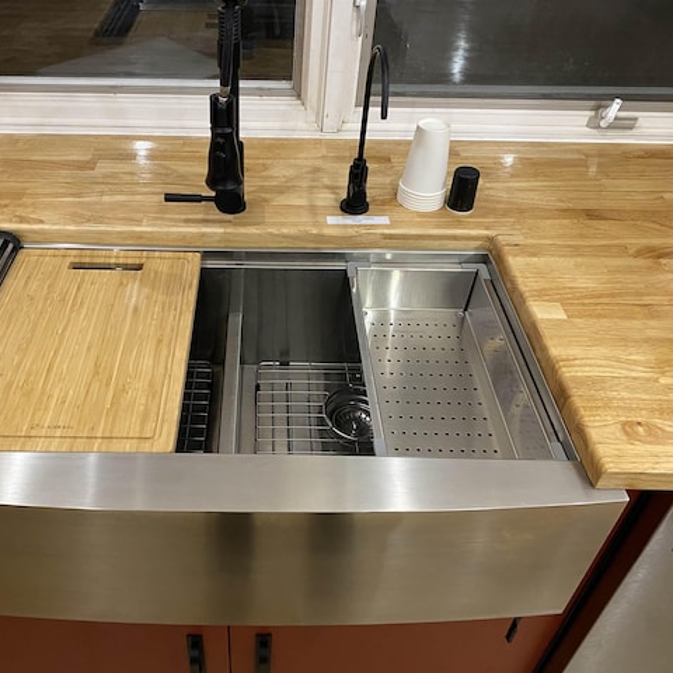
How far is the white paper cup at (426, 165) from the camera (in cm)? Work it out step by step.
Edges: (428, 117), (418, 212)
Actual size ≈ 17.6 cm
Apparent size = sqrt((428 - 418)^2 + (212 - 117)^2) = 96 px
Focal length ≈ 650 px
Depth = focal length * actual size / apparent size = 650 * 17.6 / 96 = 119.2 cm
